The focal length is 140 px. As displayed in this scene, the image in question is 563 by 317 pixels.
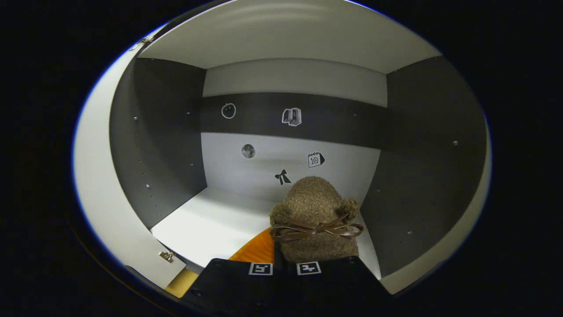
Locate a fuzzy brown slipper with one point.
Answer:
[314, 215]

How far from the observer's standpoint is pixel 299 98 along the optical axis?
0.949 feet

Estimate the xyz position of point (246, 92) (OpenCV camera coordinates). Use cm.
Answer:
(-9.1, -19.8, 30.2)

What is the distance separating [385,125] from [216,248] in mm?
479

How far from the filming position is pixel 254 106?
12.30 inches

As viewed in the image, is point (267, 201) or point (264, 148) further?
point (267, 201)

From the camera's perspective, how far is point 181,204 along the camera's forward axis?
0.300m

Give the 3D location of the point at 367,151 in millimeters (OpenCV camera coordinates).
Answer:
(207, -29, 297)

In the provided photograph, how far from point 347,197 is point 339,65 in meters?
0.392

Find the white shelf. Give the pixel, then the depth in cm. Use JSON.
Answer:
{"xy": [210, 224], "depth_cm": 26.8}

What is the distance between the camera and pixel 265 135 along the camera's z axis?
0.332 metres

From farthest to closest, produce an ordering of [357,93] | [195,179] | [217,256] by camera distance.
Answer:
[195,179], [357,93], [217,256]

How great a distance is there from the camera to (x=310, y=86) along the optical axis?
0.900 ft

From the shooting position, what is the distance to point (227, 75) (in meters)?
0.292

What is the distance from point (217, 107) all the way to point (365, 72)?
1.316ft

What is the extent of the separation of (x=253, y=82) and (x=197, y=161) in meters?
0.297

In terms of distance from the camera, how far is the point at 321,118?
11.63 inches

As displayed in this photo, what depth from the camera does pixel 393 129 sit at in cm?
22.5

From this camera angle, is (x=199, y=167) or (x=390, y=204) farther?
(x=199, y=167)
